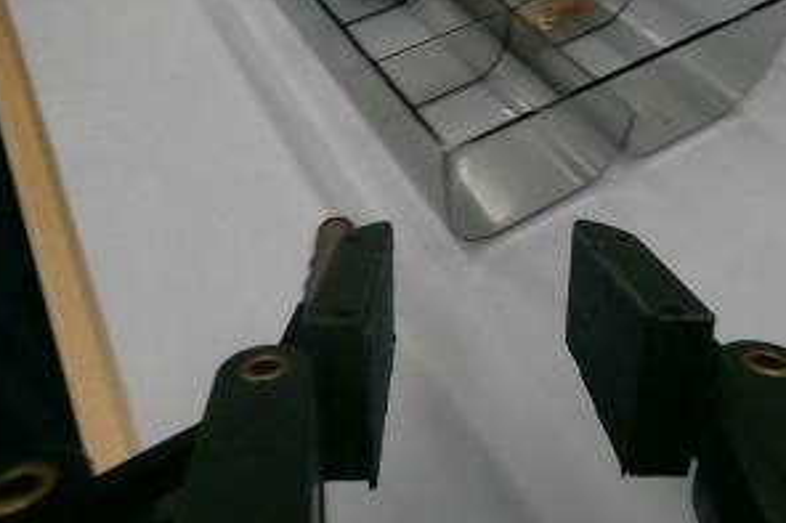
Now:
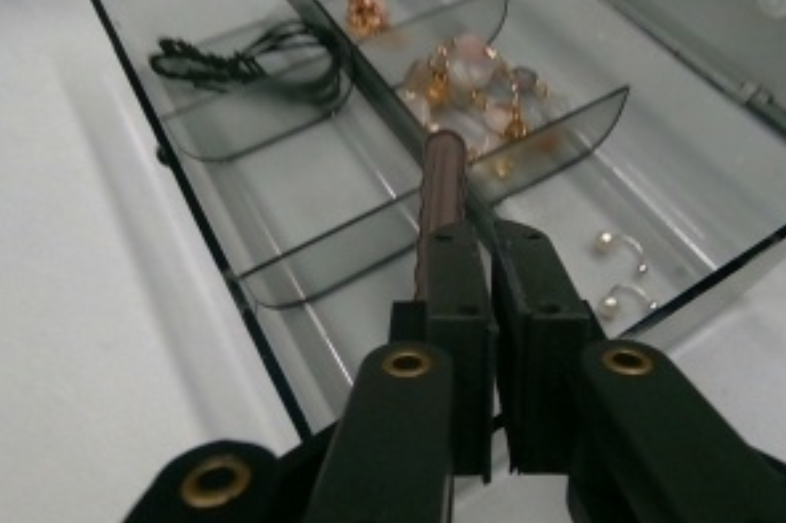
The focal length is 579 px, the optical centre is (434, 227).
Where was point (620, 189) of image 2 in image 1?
[639, 43]
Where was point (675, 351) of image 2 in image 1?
[683, 146]
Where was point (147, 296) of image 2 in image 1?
[271, 120]
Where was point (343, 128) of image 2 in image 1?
[415, 11]
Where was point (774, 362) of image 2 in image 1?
[765, 150]
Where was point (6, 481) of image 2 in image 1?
[181, 228]
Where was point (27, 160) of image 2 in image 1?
[170, 41]
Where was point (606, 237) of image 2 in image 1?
hidden
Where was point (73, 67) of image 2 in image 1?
out of view
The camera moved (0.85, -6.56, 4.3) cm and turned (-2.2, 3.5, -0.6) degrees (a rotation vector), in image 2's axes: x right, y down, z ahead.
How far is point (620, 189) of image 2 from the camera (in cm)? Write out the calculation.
In image 1: (639, 43)
Lens distortion: small
With the camera's turn undone = (639, 43) rotated by (2.2, -3.5, 0.6) degrees = (604, 24)
Disparity in y = 24 - 189 = -165 px
Pixels from centre = 24 - 227 = -203 px
Depth = (focal length * move down - pixels from centre * move ahead) / disparity = (579 * (-6.56) - (-203) * 4.3) / (-165) = (-3798.24 - (-872.9)) / (-165) = -2925.34 / (-165) = 17.7 cm
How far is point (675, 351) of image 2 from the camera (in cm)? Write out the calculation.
In image 1: (683, 146)
Lens distortion: small
With the camera's turn undone = (683, 146) rotated by (2.2, -3.5, 0.6) degrees = (644, 128)
Disparity in y = 128 - 351 = -223 px
Pixels from centre = 128 - 227 = -99 px
Depth = (focal length * move down - pixels from centre * move ahead) / disparity = (579 * (-6.56) - (-99) * 4.3) / (-223) = (-3798.24 - (-425.7)) / (-223) = -3372.54 / (-223) = 15.1 cm
